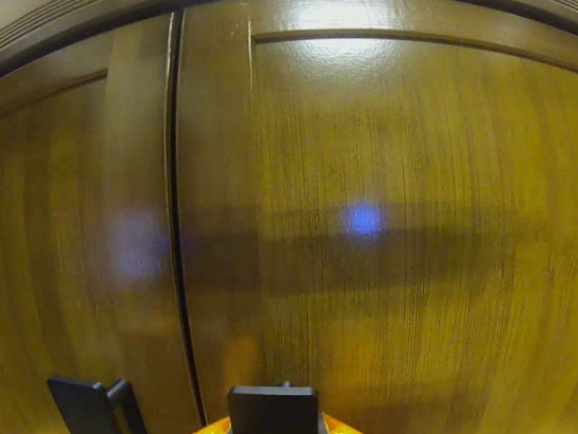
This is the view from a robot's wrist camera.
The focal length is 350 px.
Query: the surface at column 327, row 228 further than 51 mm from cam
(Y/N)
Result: Y
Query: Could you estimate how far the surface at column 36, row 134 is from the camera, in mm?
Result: 129 mm
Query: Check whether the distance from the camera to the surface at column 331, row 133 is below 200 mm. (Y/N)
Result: Y
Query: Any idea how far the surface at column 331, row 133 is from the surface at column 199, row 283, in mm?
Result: 81 mm
